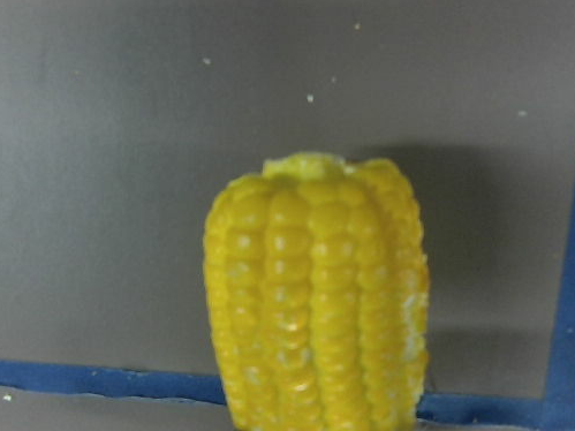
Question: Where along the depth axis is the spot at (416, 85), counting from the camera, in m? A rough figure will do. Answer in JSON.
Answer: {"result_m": 0.15}

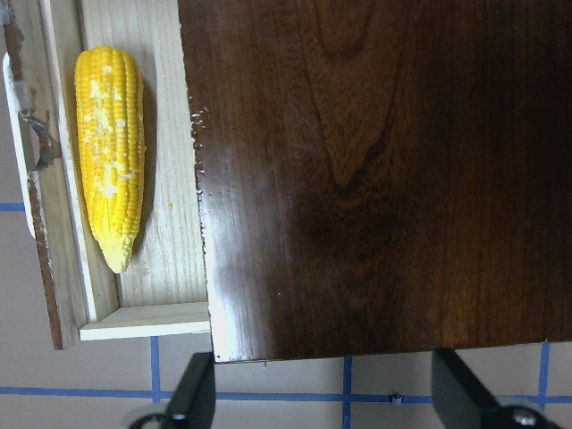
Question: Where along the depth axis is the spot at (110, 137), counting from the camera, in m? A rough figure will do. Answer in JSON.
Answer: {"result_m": 0.32}

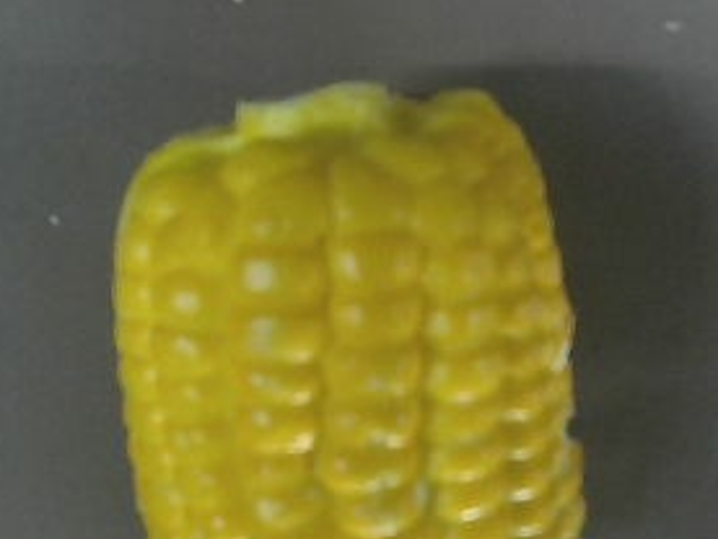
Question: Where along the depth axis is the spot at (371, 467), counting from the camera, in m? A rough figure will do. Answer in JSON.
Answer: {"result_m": 0.12}

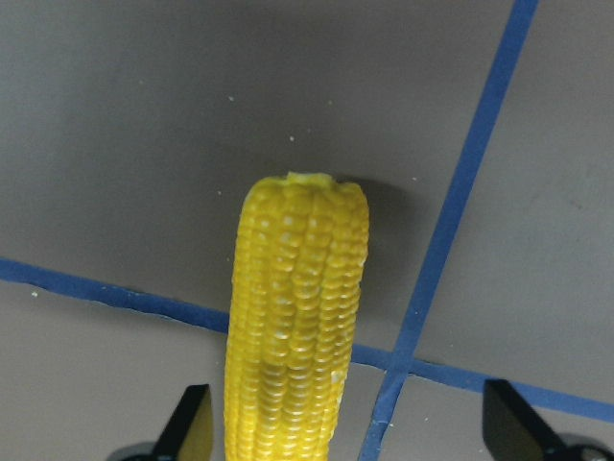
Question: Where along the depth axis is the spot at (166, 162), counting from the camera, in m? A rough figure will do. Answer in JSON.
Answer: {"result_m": 0.19}

